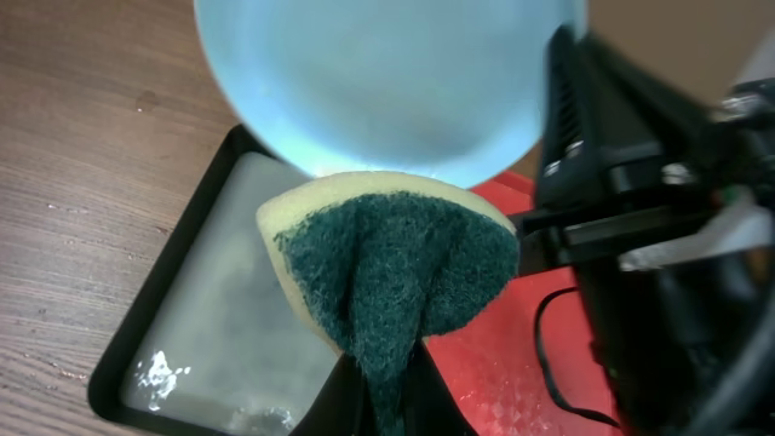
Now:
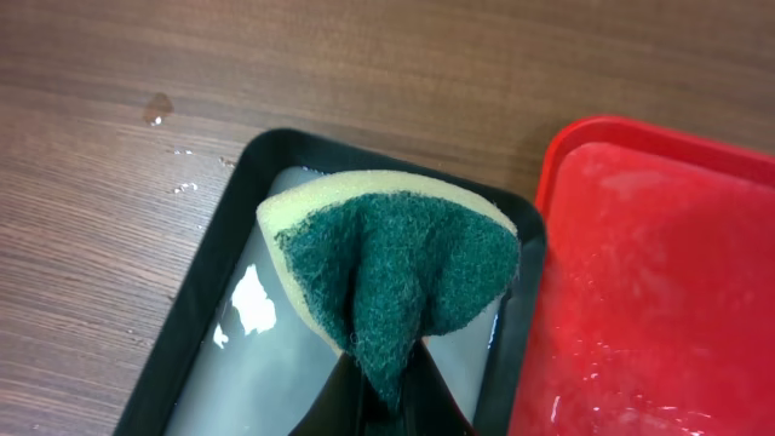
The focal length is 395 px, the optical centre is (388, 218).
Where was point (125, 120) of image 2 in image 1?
[120, 106]
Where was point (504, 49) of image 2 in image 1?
hidden
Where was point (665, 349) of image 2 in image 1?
hidden
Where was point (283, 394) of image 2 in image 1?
[243, 291]
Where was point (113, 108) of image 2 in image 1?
[109, 96]
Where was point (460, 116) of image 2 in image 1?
hidden
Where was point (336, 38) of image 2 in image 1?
hidden
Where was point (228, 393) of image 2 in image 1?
[203, 290]
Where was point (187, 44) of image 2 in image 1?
[170, 61]
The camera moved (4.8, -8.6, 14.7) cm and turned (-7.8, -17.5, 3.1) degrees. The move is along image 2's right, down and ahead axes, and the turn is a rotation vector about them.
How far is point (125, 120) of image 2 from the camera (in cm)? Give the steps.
Match in image 1: (120, 106)
Lens distortion: small
Without the rotation = (120, 106) rotated by (7.8, 17.5, -3.1) degrees = (257, 76)
Shift in x = 257 − 125 = 132 px
Pixels from centre = 257 − 388 = -131 px
Depth = (focal length × move right − pixels from centre × move ahead) ÷ shift = (395 × 4.8 − (-131) × 14.7) ÷ 132 = (1896 − (-1925.7)) ÷ 132 = 3821.7 ÷ 132 = 29.0 cm
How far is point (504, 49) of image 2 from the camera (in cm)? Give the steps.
Match in image 1: hidden, so can't triangulate
Depth ≈ 31.4 cm
